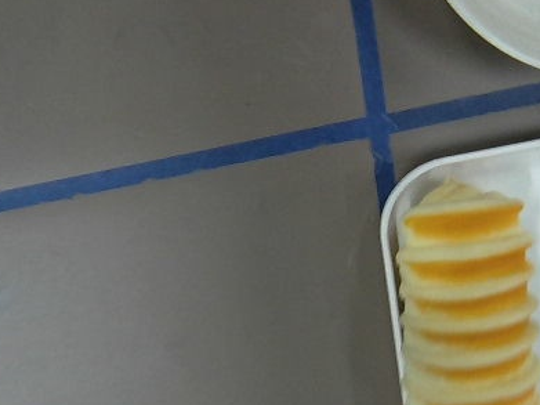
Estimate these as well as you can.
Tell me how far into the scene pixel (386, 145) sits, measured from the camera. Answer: 32 centimeters
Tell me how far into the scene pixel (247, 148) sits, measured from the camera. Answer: 32 centimeters
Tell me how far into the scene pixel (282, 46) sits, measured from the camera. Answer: 31 centimeters
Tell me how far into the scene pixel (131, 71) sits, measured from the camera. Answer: 31 centimeters
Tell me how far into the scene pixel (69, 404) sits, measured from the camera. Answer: 33 centimeters
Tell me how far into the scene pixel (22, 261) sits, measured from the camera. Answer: 32 centimeters
